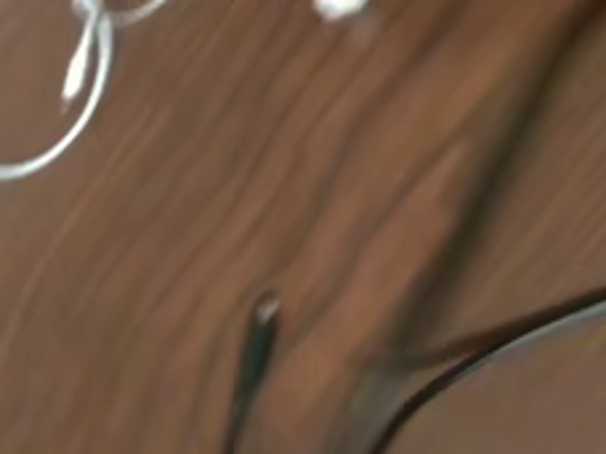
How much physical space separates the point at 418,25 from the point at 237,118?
74mm

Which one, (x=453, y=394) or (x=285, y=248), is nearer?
(x=453, y=394)

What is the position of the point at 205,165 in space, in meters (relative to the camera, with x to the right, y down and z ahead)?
(-0.037, -0.023, 0.323)

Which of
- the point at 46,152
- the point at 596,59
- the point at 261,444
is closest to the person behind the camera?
the point at 596,59

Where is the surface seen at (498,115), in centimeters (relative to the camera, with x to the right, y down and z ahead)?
(6.2, -3.6, 28.2)

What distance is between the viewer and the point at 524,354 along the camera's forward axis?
0.275 m

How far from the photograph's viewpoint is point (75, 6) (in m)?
0.351

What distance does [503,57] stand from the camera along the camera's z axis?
282 mm

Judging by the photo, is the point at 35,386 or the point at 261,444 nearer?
the point at 261,444

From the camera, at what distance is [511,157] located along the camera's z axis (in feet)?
0.918

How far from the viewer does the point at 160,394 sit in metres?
0.324

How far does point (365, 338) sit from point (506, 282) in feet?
0.163

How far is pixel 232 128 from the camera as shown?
12.56 inches

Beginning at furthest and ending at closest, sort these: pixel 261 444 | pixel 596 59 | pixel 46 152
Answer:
pixel 46 152
pixel 261 444
pixel 596 59

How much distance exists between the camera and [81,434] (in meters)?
0.336

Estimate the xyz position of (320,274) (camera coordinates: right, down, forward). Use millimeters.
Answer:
(5, 16, 303)

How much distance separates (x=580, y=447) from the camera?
268mm

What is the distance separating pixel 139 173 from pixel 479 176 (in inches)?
5.14

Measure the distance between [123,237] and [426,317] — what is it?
0.400ft

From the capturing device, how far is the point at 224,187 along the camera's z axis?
319 mm

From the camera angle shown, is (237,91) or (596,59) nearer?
(596,59)

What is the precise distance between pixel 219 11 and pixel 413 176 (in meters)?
0.100

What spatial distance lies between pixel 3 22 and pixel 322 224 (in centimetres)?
17.7
